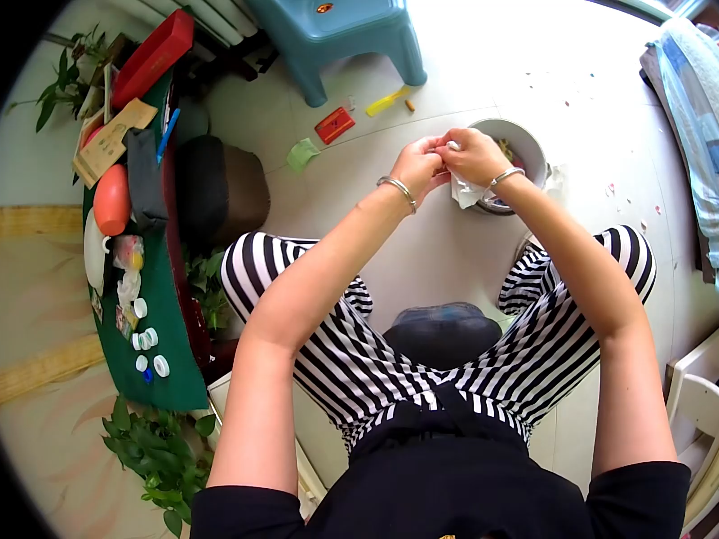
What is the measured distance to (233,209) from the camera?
24.80 inches

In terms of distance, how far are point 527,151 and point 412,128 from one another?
366mm

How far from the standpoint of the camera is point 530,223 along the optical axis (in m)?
0.264

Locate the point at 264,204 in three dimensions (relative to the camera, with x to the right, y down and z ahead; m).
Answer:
(-0.285, -0.193, 0.776)

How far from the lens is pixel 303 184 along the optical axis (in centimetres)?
75.8

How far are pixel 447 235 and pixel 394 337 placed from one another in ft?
1.030

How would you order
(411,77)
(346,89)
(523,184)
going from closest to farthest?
(523,184)
(411,77)
(346,89)

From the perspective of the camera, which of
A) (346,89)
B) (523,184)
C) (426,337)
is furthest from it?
(346,89)

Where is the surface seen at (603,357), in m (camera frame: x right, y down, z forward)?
(0.261, 0.096, 0.199)

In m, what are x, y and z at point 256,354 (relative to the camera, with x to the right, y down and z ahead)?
(-0.103, 0.083, 0.250)

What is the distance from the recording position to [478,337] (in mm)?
480

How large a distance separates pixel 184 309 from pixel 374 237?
1.124 ft

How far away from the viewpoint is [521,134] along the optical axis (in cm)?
69.8

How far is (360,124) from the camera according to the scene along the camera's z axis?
0.709 meters

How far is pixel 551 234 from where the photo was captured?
240mm

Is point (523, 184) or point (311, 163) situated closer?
point (523, 184)

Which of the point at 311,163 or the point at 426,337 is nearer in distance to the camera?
the point at 426,337

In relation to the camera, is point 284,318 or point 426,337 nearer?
point 284,318

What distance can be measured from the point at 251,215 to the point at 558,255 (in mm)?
714

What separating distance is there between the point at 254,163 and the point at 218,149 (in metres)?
0.181

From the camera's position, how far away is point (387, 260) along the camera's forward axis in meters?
0.734

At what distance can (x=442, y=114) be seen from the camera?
65.9 centimetres

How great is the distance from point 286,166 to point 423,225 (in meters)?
0.440
